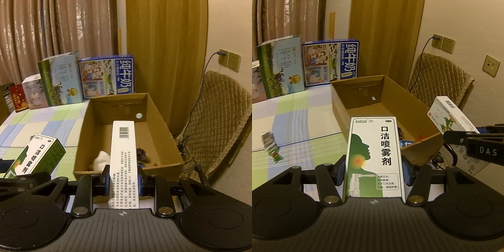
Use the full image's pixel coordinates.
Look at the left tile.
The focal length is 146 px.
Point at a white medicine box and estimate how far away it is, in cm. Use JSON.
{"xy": [124, 159], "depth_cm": 12.8}
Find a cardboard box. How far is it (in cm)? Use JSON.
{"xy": [162, 124], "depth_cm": 38.2}
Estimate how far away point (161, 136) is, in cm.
40.5
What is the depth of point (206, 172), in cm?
67.5
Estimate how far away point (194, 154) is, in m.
0.851
